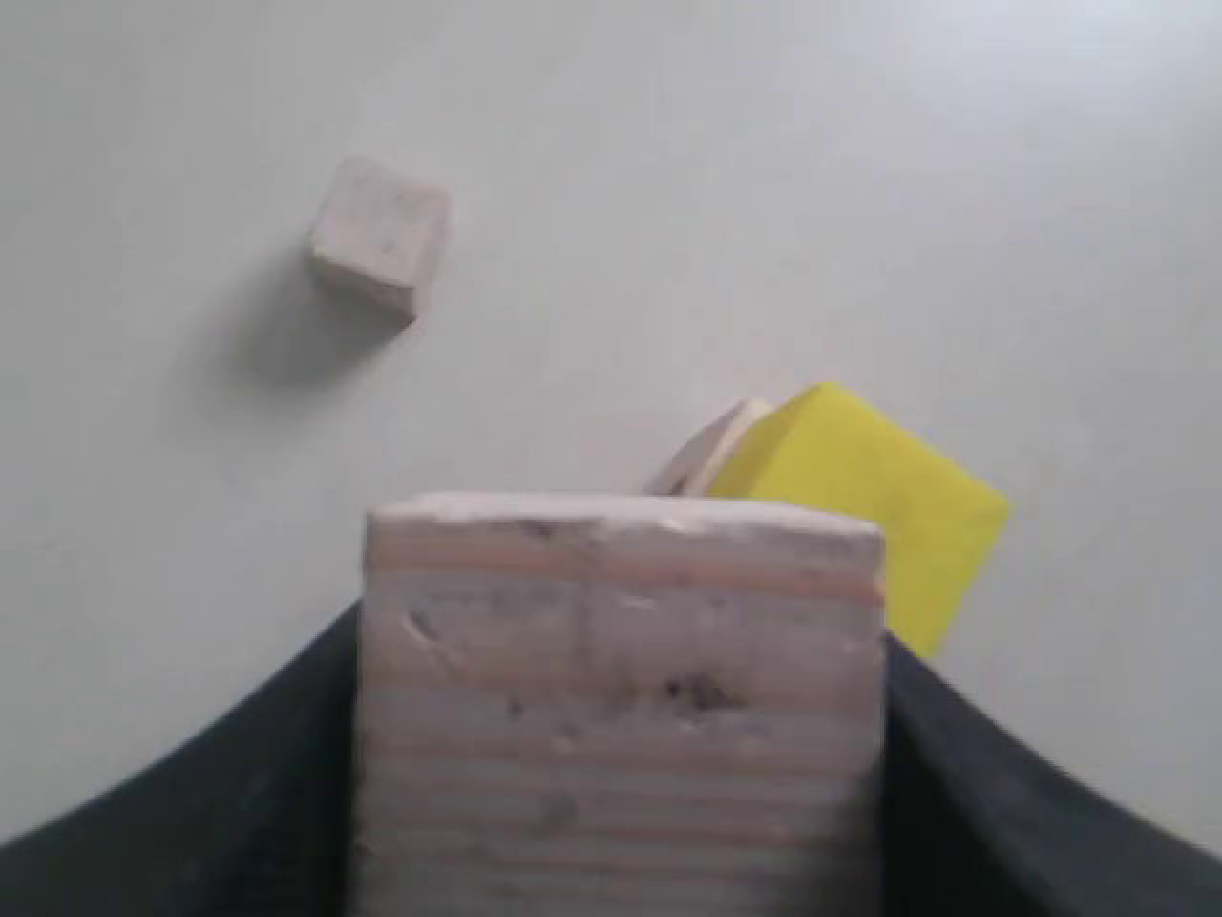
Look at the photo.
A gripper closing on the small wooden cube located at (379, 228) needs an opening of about 4 cm.
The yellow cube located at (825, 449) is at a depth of 24 cm.
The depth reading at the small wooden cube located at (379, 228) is 33 cm.
